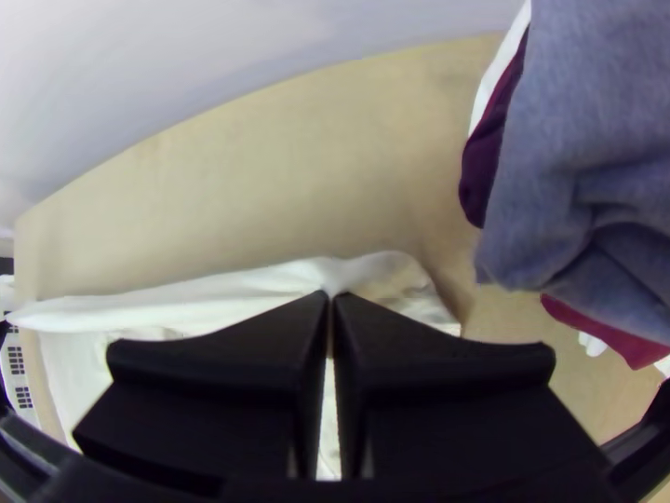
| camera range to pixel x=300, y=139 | 9.2 in. |
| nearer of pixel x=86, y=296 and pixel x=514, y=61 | Pixel x=514, y=61. |
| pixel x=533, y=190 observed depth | 2.6 in. |
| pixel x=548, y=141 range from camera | 2.4 in. |
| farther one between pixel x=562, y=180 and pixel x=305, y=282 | Pixel x=305, y=282. |
